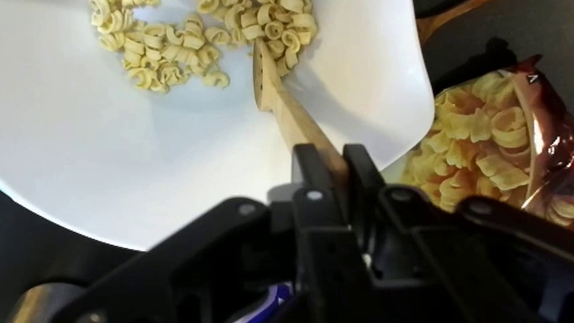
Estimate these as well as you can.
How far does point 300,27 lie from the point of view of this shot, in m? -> 0.368
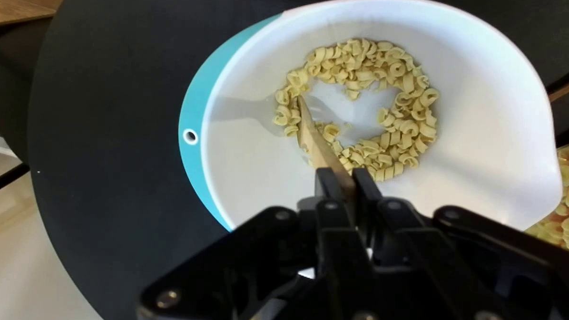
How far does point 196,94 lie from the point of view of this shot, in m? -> 0.303
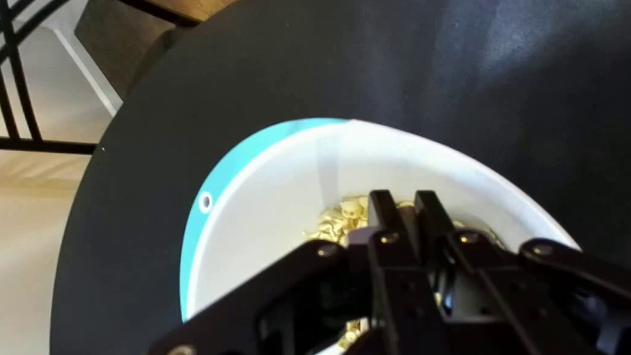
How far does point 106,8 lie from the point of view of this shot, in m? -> 1.976
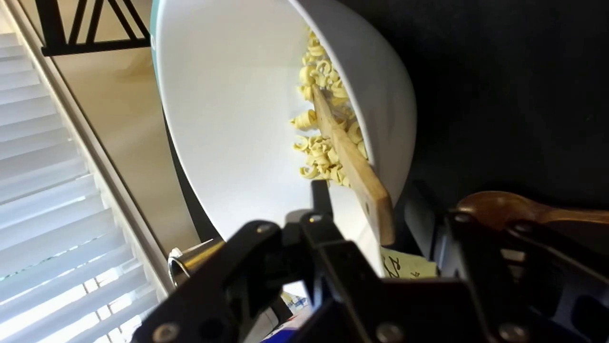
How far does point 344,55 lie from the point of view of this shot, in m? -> 0.194
